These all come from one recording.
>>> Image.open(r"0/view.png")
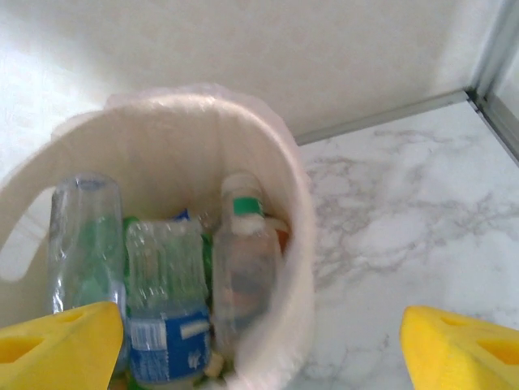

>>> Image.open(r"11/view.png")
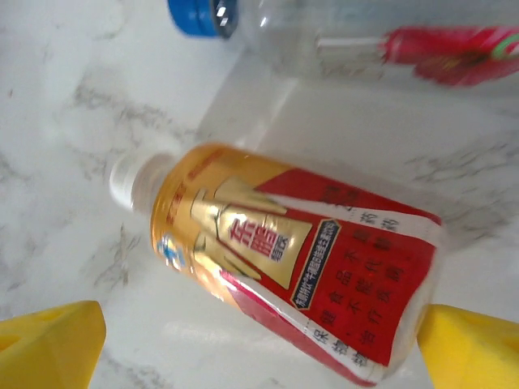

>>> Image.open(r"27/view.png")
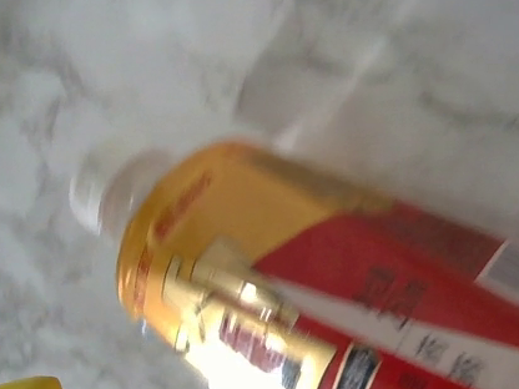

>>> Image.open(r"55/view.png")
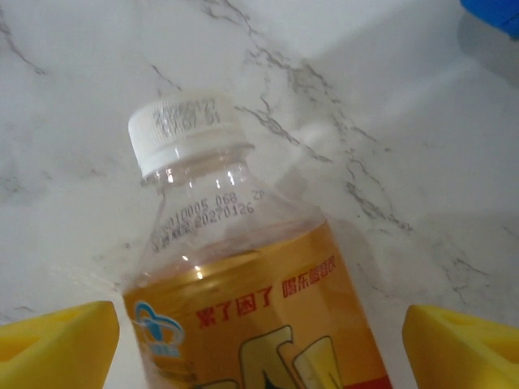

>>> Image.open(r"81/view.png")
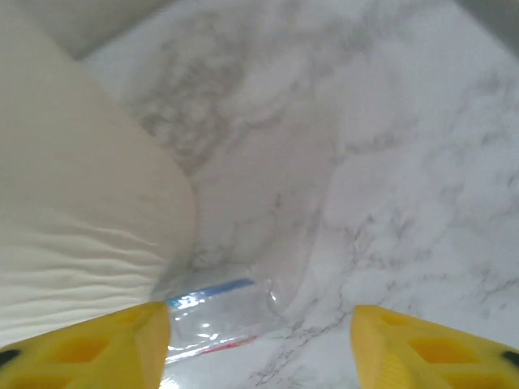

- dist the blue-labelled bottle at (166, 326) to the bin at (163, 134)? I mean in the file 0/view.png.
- about 17.5 cm
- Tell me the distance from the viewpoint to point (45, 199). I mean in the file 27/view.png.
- about 21.5 cm
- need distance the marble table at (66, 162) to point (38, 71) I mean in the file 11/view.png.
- about 6.5 cm
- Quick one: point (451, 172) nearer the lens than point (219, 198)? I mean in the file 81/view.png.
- yes
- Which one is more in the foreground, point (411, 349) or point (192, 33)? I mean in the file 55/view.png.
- point (411, 349)
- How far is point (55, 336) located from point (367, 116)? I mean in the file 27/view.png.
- about 15.5 cm
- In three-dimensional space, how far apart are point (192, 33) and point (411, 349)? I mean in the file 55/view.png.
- about 12.8 cm
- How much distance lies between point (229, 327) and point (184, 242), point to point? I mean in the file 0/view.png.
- about 7.6 cm
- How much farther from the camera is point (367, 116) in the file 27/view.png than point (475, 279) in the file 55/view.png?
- 2.9 cm
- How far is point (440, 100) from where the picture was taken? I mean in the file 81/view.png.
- about 31.6 cm
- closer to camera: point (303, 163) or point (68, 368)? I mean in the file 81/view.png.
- point (68, 368)
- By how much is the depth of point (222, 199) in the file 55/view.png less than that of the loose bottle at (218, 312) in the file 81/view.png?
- 19.3 cm
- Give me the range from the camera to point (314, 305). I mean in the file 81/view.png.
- about 29.1 cm
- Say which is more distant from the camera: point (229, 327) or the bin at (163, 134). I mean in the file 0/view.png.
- the bin at (163, 134)
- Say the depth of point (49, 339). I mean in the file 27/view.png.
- about 20.9 cm
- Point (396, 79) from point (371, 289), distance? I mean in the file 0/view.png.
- about 36.1 cm
